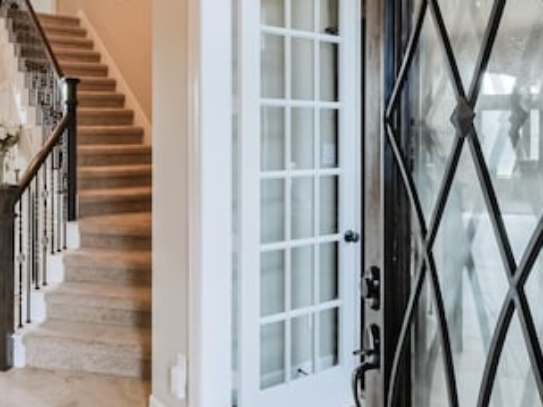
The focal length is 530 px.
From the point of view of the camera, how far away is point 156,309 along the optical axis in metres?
2.68

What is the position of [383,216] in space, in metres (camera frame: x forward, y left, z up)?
(0.99, -0.19, -0.02)

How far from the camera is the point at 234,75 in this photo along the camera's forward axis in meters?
2.29

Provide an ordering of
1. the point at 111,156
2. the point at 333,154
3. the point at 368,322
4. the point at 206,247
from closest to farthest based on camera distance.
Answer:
the point at 368,322 < the point at 206,247 < the point at 333,154 < the point at 111,156

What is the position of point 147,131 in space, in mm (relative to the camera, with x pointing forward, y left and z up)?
(5383, 1317, 769)

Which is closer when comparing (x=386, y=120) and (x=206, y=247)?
(x=386, y=120)

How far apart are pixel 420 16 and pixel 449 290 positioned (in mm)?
461

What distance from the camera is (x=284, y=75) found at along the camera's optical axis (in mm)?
2472

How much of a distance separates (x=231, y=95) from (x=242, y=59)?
165 mm

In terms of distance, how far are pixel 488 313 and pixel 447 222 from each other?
152mm

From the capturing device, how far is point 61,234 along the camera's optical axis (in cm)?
377

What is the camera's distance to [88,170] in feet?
14.2

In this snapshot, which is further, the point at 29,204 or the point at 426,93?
the point at 29,204

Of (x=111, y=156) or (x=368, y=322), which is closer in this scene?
(x=368, y=322)

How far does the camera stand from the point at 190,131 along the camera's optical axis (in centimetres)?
227

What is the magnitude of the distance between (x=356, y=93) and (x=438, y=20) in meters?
1.88

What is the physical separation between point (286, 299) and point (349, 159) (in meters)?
0.76

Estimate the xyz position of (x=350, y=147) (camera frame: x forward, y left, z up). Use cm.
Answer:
(274, -39, 30)

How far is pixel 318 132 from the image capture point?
265 centimetres

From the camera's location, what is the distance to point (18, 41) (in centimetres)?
562

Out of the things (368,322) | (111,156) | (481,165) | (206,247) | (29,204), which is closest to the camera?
(481,165)

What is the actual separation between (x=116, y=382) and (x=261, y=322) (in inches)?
46.7

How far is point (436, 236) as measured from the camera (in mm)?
956
